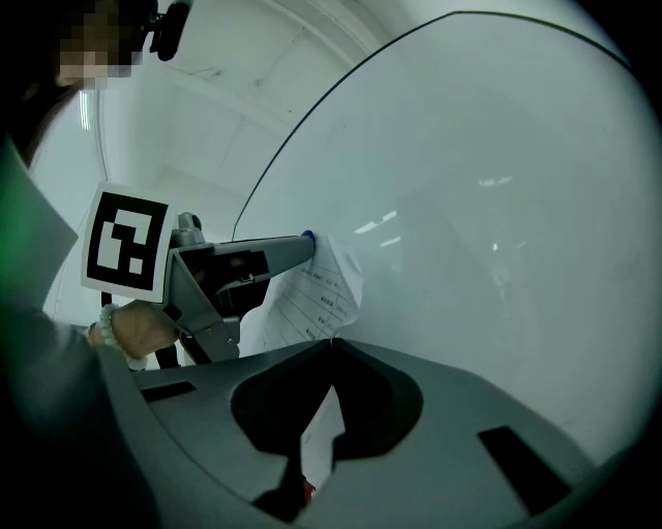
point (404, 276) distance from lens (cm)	10.0
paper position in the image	(323, 293)
